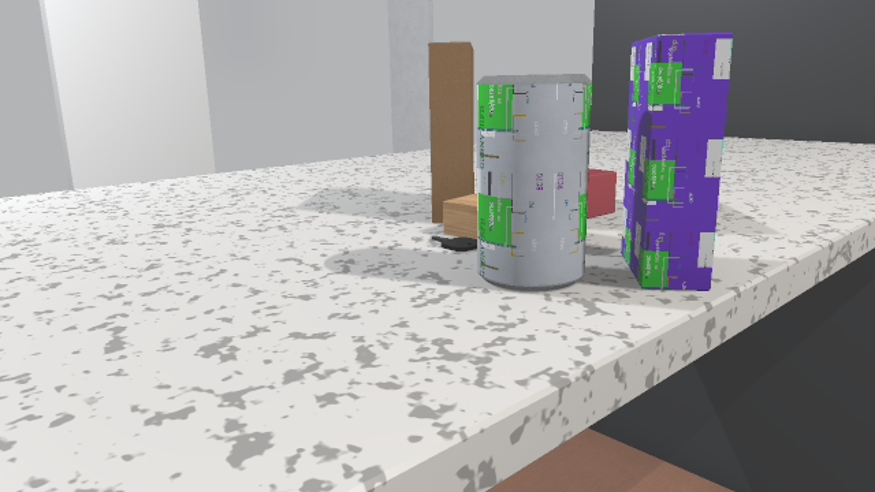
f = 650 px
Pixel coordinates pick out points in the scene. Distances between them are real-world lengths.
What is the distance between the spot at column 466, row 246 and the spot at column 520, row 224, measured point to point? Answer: approximately 10.8cm
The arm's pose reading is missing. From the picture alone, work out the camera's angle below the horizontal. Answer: approximately 14 degrees
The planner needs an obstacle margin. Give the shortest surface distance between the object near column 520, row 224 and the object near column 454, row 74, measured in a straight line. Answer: approximately 12.8cm
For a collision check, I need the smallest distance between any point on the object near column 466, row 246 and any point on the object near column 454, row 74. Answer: approximately 5.4cm
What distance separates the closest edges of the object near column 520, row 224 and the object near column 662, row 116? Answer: approximately 3.0cm
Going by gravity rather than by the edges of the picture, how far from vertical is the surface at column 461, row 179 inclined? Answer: approximately 0 degrees
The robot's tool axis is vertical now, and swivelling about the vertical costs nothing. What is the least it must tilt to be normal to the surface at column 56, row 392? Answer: approximately 0 degrees
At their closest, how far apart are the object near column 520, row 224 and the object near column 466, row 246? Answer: approximately 4.2cm
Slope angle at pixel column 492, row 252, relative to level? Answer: approximately 90 degrees
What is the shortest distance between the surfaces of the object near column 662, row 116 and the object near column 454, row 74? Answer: approximately 14.7cm
